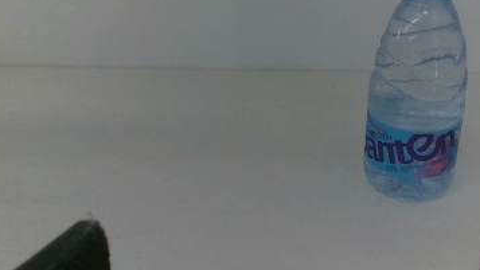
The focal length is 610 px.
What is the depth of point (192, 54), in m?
0.65
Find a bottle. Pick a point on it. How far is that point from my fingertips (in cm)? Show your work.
Where the fingertips would meet: pixel (297, 266), depth ≈ 11.9 cm
Bottle: pixel (417, 86), depth ≈ 40.5 cm
Forward = object depth - fingertip depth = 40.5 - 11.9 = 28.6 cm
Right of the fingertips ≈ 9.6 cm
Down from the fingertips ≈ -4.3 cm
Total distance = √(forward² + right² + down²) = √(28.6² + 9.6² + (-4.3)²) = 30.5 cm
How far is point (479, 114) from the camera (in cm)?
56.5
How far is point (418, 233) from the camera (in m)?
0.42
